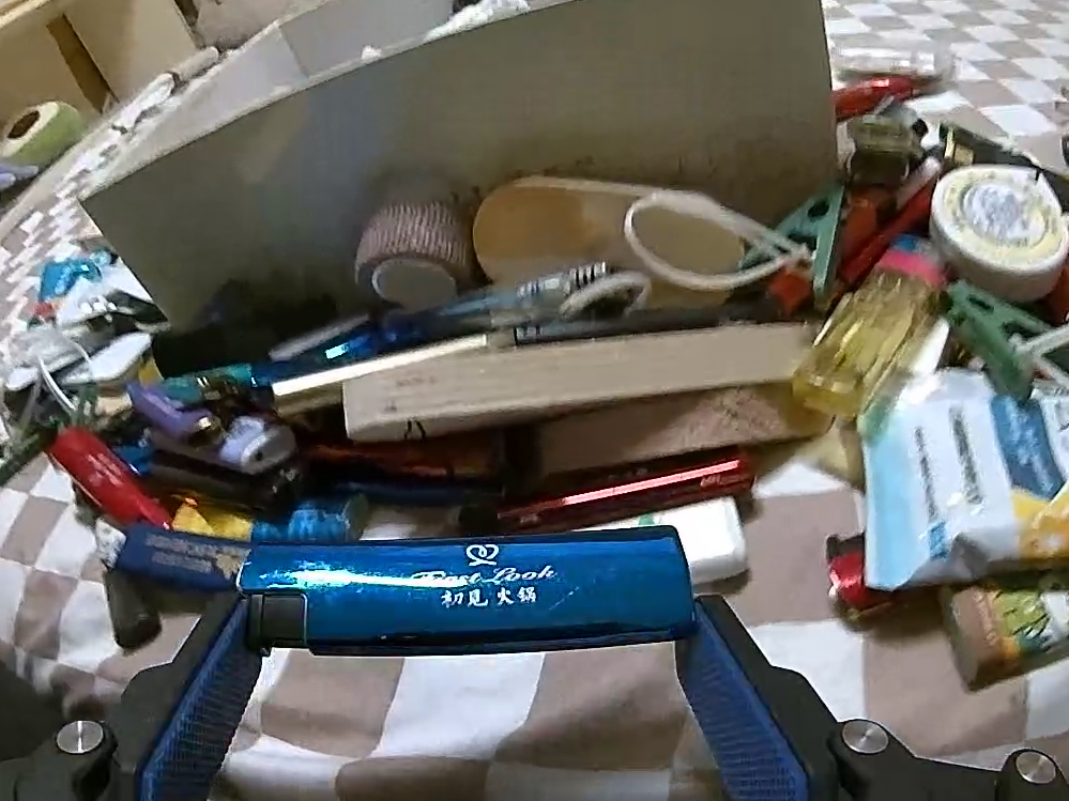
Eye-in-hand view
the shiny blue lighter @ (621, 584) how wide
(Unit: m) 0.019 m.
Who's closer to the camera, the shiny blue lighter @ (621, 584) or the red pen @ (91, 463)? The shiny blue lighter.
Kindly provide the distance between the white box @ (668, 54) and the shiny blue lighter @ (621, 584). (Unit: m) 0.166 m.
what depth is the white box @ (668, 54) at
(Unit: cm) 17.7 cm.
